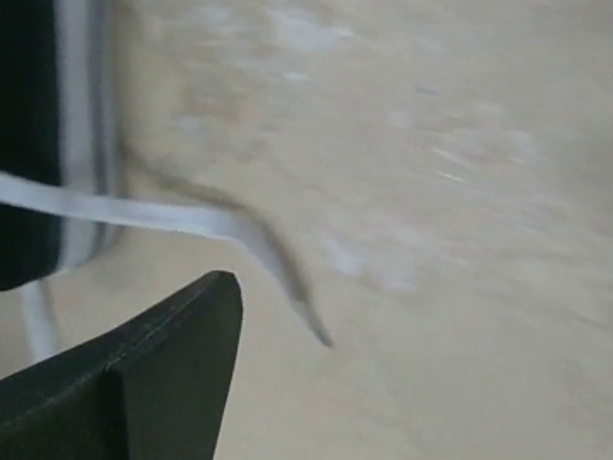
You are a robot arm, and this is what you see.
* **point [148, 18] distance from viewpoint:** 275 mm
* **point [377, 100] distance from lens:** 227 mm
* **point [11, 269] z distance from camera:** 309 mm
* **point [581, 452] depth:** 225 mm
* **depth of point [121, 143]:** 310 mm
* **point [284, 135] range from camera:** 255 mm
